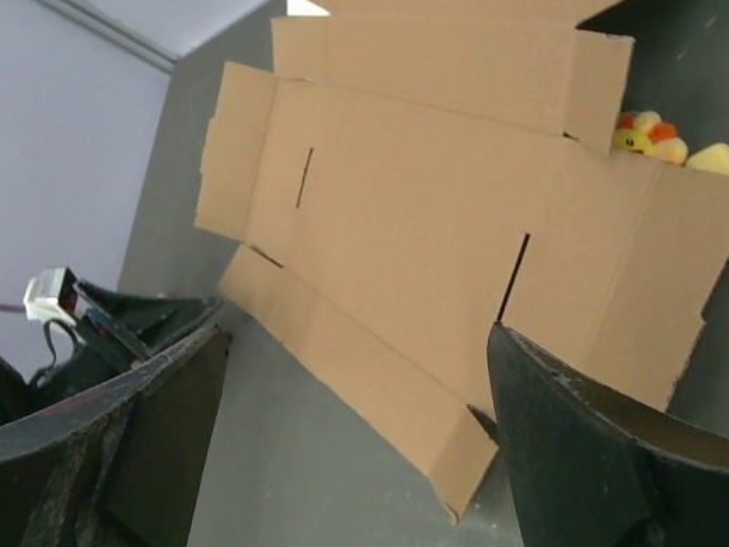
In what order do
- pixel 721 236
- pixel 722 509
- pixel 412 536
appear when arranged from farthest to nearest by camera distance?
pixel 412 536
pixel 721 236
pixel 722 509

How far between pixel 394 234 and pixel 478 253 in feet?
0.278

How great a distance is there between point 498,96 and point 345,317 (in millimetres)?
217

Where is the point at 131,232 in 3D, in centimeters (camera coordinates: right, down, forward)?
(-37.8, -6.7, 89.0)

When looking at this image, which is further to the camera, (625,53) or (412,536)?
(412,536)

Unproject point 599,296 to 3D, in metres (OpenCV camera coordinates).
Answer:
(0.127, 0.012, 0.295)

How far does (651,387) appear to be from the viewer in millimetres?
267

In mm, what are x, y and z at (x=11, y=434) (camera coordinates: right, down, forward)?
(-51, 23, 80)

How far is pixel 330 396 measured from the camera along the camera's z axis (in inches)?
18.01

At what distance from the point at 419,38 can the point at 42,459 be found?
40.0 centimetres

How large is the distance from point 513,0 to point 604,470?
32.8 centimetres

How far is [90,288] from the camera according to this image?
0.474 m

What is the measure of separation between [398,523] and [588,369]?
0.177 meters

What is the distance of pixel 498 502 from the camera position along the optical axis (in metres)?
0.335

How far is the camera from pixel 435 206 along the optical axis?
401 mm

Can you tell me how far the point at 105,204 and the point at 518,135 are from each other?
0.723 m

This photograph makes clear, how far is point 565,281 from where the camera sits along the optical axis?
313 mm

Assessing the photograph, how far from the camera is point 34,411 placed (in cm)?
44.8

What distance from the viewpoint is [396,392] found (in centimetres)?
41.0

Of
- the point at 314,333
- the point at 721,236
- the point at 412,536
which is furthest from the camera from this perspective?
the point at 314,333

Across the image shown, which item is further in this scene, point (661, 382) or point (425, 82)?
point (425, 82)

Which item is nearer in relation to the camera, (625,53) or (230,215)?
(625,53)

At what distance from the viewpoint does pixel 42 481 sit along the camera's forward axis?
66 mm
